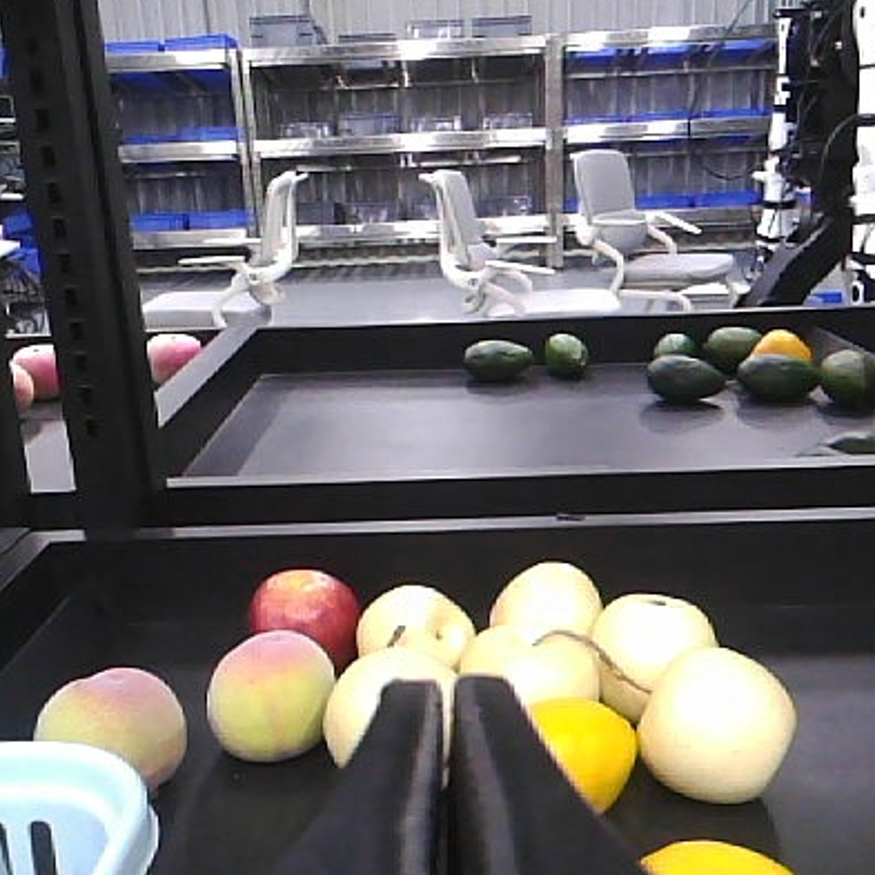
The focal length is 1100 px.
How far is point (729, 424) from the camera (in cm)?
126.7
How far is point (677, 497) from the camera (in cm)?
90.8
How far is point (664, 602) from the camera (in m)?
0.68
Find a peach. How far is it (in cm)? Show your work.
Pixel: (119, 709)
Opposite edges: (57, 690), (185, 747)
Size in pixels = √((185 − 57)² + (747 − 690)²) = 140 px
Real size ≈ 7.7 cm
Distance = focal length × real size / size in pixels = 1100 × 7.7 / 140 = 60.5 cm
